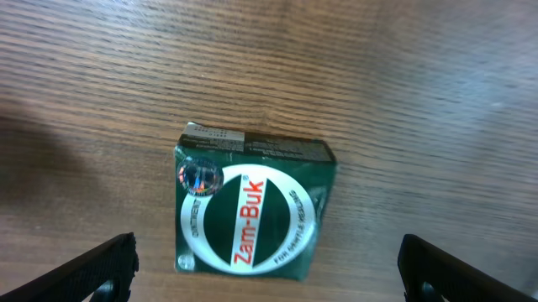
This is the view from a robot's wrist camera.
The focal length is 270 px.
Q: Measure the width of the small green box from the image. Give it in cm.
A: For the small green box, the width is 5.9cm.
